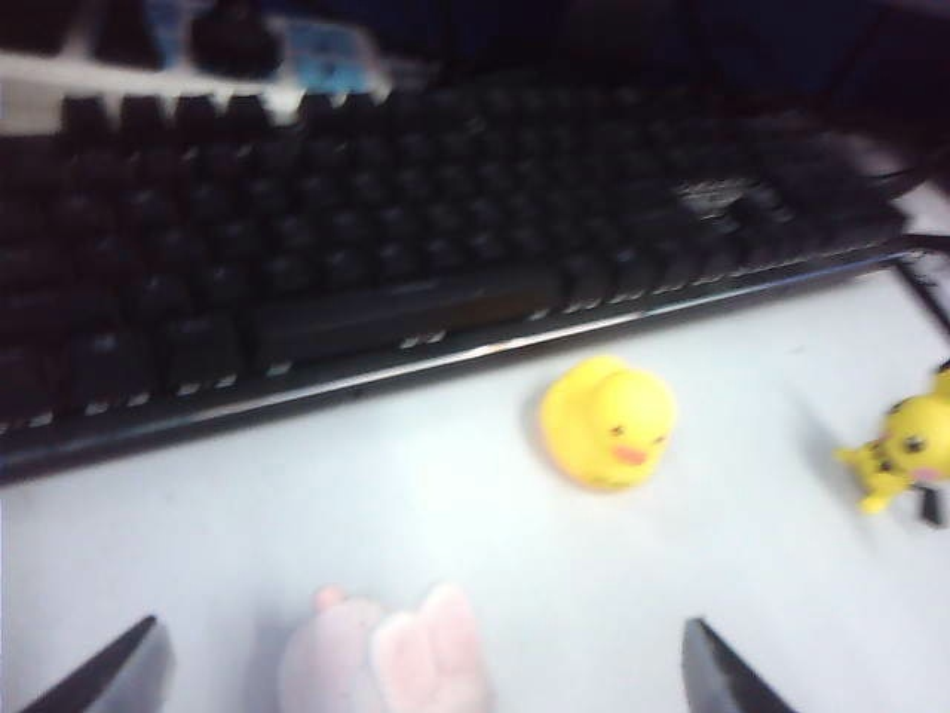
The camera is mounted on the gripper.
[request] so is the figurine at (609, 412) left of the tool tip or what
Return JSON.
[reply] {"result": false}
[request] How far ahead, along the approach direction, is the figurine at (609, 412) from the gripper fingers? Answer in inches. Return JSON.
[reply] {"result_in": 4.6}
